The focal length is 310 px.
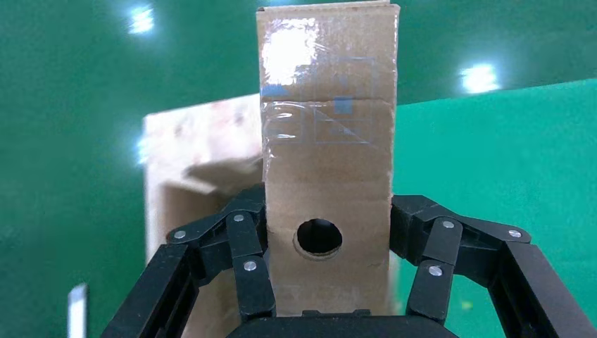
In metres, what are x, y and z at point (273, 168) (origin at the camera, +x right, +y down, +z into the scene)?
(-0.011, -0.002, 0.126)

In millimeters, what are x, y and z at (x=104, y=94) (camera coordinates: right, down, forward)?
(-444, -178, 693)

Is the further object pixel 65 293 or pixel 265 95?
pixel 65 293

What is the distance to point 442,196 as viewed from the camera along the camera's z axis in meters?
0.572

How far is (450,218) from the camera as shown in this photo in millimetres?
117

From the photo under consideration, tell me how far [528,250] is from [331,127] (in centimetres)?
7.9

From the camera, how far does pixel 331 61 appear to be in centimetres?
11.6

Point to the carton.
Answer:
(191, 175)

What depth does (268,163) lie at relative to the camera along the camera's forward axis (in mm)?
126

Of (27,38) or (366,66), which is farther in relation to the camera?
(27,38)

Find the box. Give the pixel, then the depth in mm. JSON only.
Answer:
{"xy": [326, 127], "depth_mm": 121}

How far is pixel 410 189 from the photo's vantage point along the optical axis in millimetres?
581

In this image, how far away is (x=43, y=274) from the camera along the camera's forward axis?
66.2cm

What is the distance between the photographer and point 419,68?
24.03 inches

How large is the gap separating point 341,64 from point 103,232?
0.715 metres

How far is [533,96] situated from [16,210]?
1107mm

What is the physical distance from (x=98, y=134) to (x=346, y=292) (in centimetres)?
73.6

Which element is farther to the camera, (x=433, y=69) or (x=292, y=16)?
(x=433, y=69)

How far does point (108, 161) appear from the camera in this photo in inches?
26.52
